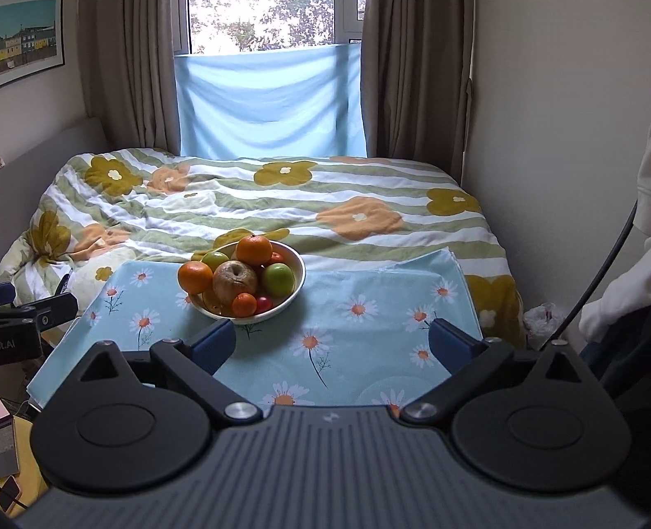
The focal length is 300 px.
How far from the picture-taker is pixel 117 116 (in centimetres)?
136.4

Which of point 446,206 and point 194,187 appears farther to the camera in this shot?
point 194,187

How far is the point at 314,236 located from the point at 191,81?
4.424ft

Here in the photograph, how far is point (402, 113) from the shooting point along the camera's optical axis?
139.9 cm

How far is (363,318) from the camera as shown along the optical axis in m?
0.468

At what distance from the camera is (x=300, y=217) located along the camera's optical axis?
3.437 ft

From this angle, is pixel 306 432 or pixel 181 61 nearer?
pixel 306 432

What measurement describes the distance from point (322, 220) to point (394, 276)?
20.98 inches

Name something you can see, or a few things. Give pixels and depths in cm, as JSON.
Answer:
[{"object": "small red tomato", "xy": [265, 304], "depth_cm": 45.5}, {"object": "pale blue daisy-print tablecloth", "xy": [368, 321], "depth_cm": 46.4}]

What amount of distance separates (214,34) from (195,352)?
1.902 metres

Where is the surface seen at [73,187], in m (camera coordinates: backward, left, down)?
(-1.010, 1.155, -0.331)

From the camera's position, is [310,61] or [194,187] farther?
[310,61]

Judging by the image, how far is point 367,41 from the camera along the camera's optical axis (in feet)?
3.891

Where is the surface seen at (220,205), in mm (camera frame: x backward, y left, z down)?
(-1131, 410, -226)

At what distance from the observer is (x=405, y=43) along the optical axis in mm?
1157

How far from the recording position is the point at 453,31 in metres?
1.065

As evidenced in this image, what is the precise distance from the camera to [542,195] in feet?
2.698

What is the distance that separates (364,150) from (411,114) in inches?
15.09
